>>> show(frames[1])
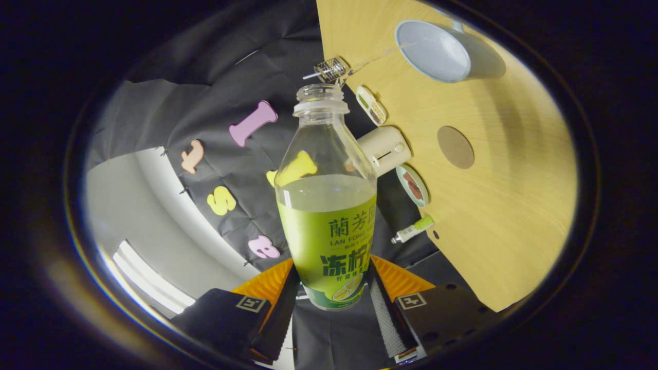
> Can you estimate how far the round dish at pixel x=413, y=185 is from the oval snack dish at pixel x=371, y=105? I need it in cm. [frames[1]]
About 41.0 cm.
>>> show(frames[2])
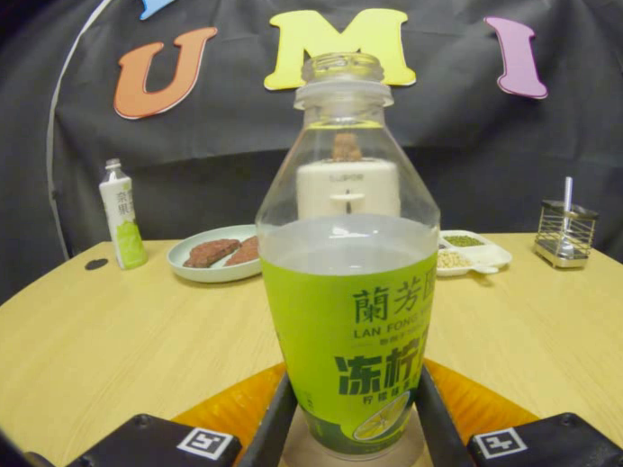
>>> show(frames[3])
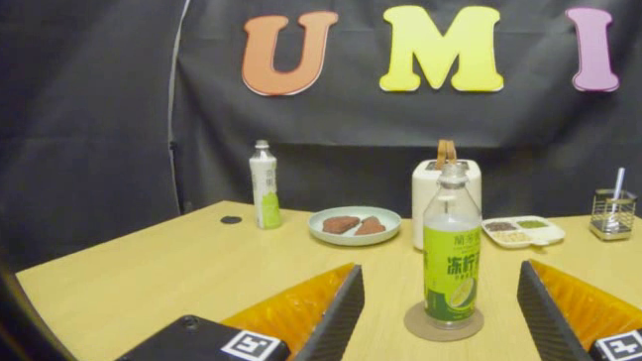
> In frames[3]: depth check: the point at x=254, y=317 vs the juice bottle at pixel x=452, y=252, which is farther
The juice bottle at pixel x=452, y=252.
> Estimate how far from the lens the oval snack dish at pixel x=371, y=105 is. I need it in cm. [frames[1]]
About 54.0 cm.
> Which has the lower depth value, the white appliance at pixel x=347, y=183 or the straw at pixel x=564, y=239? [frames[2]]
The white appliance.
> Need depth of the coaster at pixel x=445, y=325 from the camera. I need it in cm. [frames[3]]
About 30.7 cm.
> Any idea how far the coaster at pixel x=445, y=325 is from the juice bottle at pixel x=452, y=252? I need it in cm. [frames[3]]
About 11.4 cm.
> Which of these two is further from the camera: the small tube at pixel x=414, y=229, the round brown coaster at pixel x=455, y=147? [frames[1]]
The small tube.
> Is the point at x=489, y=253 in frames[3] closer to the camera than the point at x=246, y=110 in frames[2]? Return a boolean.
True
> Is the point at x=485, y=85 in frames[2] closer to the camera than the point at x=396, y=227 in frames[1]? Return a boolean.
True
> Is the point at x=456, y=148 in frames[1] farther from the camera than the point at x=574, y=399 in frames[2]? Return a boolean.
True
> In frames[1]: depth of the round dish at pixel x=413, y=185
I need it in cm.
About 64.5 cm.
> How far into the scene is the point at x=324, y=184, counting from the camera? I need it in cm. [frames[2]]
About 8.0 cm.
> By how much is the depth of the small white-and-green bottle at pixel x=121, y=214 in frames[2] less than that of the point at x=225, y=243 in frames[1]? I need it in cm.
62.4 cm.
